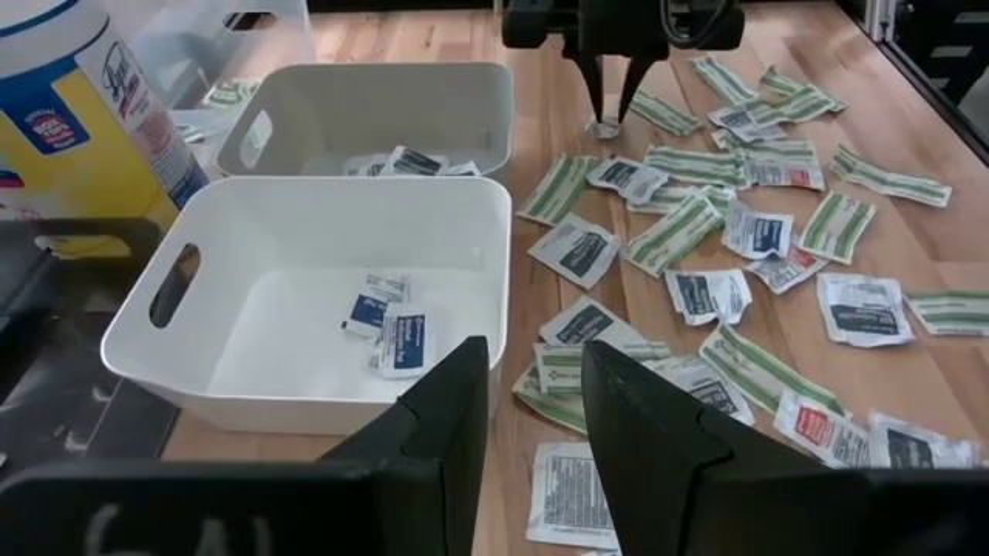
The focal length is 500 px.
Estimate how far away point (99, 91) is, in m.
0.267
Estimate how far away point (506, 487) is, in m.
0.265
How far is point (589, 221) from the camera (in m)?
0.388
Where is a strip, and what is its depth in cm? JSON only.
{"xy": [921, 190], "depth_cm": 39.1}
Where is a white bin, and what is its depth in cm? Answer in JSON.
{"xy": [252, 360], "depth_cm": 31.6}
